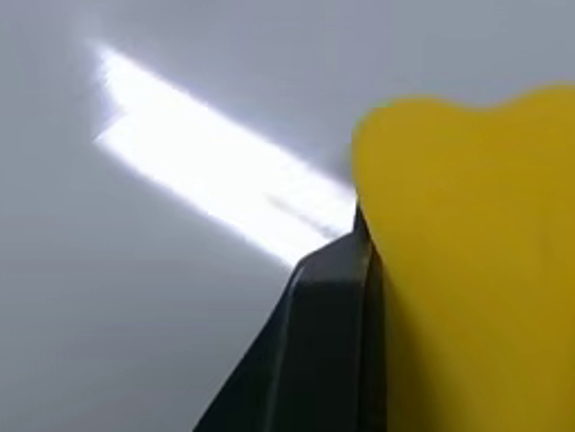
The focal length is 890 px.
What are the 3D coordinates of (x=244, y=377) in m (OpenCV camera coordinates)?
(-0.003, 0.013, 0.076)

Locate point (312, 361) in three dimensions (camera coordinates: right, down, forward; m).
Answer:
(0.002, 0.012, 0.072)

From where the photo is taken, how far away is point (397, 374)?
87mm

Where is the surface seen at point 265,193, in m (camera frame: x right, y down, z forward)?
(-0.003, -0.003, 0.124)

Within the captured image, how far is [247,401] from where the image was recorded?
0.073 metres

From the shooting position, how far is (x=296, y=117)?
0.126 m

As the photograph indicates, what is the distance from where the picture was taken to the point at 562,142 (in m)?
0.093

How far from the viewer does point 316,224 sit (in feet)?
0.398

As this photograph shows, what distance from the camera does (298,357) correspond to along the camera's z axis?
7.3cm

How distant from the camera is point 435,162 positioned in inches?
3.72

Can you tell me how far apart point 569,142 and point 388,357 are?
3.0cm

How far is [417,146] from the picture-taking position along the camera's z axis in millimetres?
96

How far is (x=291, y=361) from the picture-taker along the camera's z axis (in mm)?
72

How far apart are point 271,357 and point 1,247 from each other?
67mm
